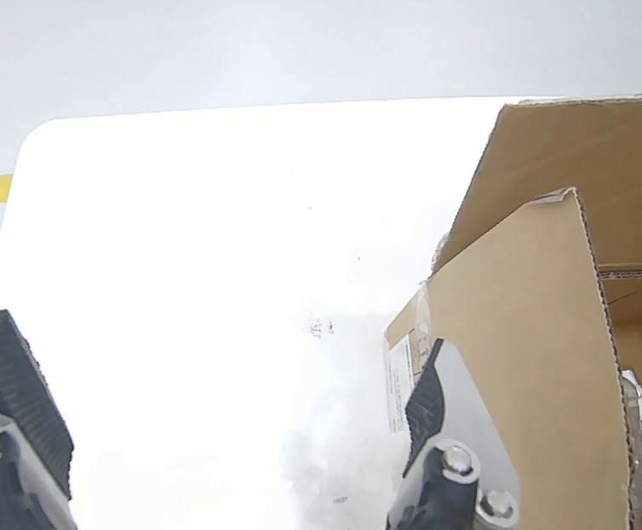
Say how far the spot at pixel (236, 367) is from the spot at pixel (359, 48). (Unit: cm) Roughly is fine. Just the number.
128
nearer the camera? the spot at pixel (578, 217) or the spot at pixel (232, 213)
spot at pixel (578, 217)
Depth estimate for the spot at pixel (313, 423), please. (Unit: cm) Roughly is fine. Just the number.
40
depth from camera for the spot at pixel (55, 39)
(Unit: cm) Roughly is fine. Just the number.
138
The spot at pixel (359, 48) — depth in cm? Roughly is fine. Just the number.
140
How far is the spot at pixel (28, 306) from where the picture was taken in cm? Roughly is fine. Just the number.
42
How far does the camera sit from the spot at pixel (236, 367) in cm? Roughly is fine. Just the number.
41
